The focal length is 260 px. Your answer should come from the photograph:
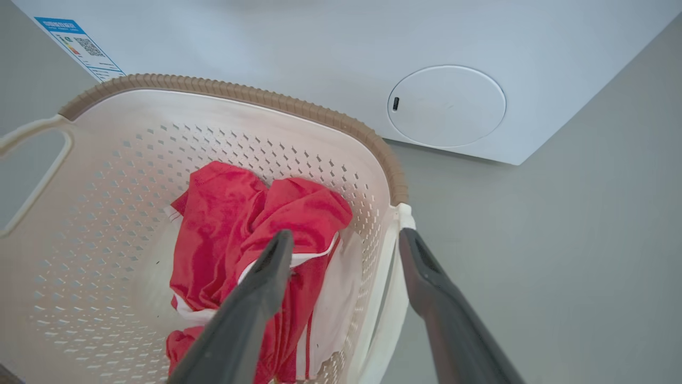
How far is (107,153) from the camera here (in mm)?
230

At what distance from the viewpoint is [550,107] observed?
197 millimetres

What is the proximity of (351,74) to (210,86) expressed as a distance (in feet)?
0.368

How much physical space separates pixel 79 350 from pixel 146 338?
54 mm

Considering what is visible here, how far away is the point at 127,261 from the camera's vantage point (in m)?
0.273

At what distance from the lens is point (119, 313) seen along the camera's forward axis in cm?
25.8

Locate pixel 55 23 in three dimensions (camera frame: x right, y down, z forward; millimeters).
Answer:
(-323, -193, 272)

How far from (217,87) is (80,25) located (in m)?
0.235

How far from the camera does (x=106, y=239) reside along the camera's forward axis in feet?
0.832

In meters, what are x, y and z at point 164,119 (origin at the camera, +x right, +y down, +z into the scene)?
(-0.153, -0.064, 0.224)

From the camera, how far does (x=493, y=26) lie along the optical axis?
15.3 cm

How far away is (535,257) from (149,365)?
0.426 meters

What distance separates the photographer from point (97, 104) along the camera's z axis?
20.2 centimetres

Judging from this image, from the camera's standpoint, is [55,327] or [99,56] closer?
[55,327]

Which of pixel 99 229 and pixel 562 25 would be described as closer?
pixel 562 25

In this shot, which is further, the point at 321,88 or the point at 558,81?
the point at 321,88

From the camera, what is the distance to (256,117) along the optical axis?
0.199 metres

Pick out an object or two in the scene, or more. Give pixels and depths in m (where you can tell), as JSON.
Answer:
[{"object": "white washing machine", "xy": [319, 42]}, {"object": "round cover", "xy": [446, 106], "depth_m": 0.227}]
